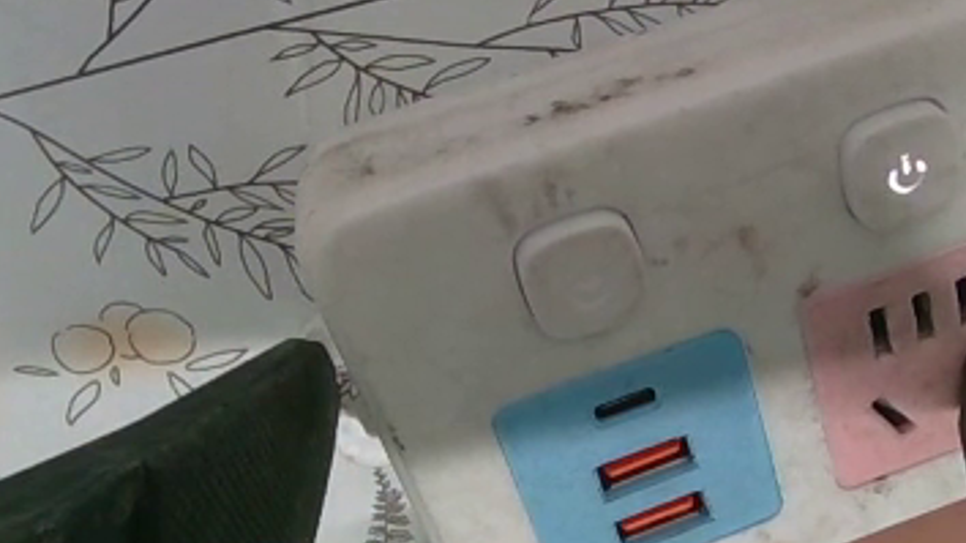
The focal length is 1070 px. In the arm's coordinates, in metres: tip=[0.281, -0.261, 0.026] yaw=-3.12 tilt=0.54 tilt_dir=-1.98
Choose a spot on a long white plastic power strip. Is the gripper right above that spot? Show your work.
Long white plastic power strip: pixel (699, 121)
Going straight down, the gripper lands at: (642, 366)
Error right in the picture ≈ 0.005 m
Error up in the picture ≈ 0.038 m
Picture right, in the arm's axes = (cos(yaw), sin(yaw)) = (cos(-3.12), sin(-3.12)) = (-1.000, -0.022)
Picture up, in the arm's axes = (-sin(yaw), cos(yaw)) = (0.022, -1.000)
Move = error right × picture right + error up × picture up = 0.005 × (-1.000, -0.022) + 0.038 × (0.022, -1.000) = (-0.004, -0.038) m
New position = tip + move = (0.281, -0.261) + (-0.004, -0.038) = (0.277, -0.299) m
Distance to move = √((-0.004)² + (-0.038)²) = 0.038 m
Lined up (within 0.02 m)? 0.038 ≥ 0.02, so no
